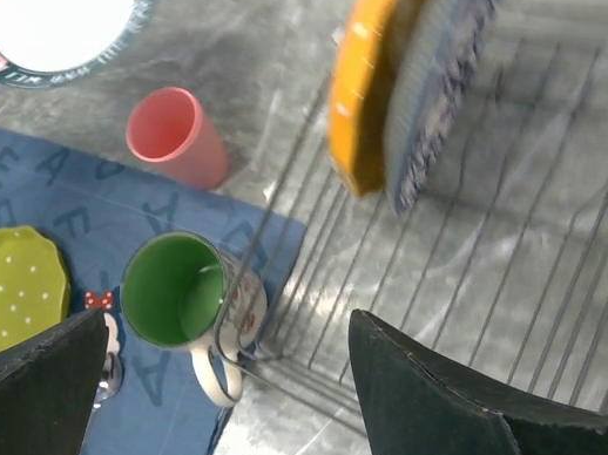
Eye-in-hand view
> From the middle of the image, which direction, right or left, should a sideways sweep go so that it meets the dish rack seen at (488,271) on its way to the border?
right
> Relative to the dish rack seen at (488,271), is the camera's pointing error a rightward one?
no
